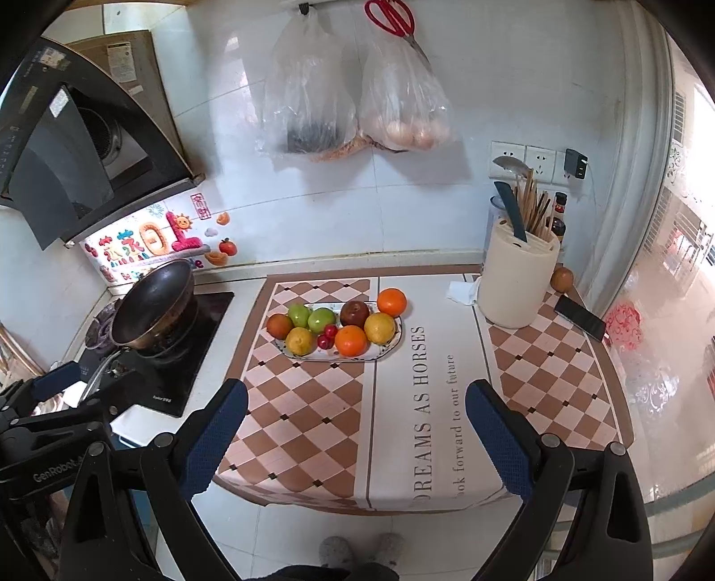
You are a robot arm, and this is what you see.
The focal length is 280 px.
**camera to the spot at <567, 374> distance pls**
0.435 m

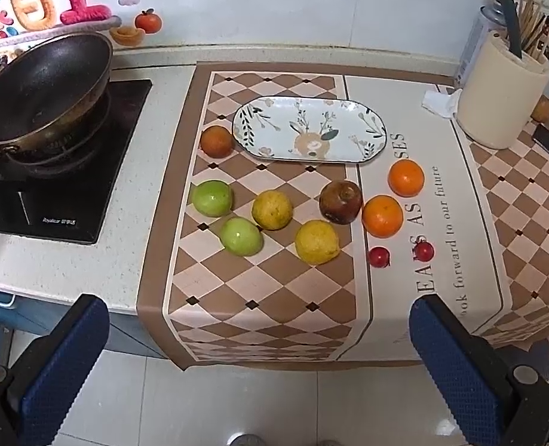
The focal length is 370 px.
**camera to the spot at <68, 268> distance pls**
0.514 m

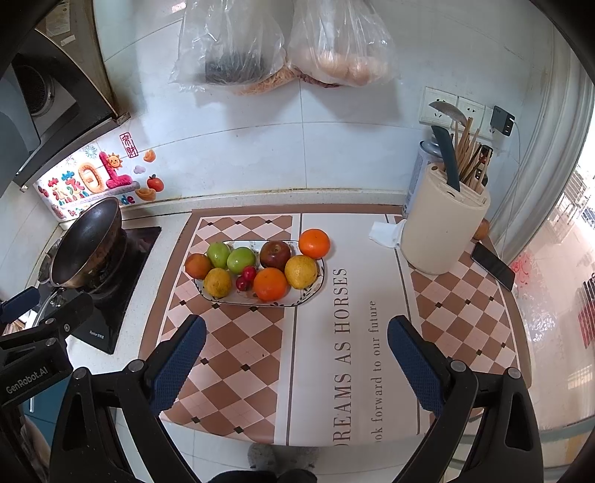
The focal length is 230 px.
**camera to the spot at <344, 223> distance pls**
0.566 m

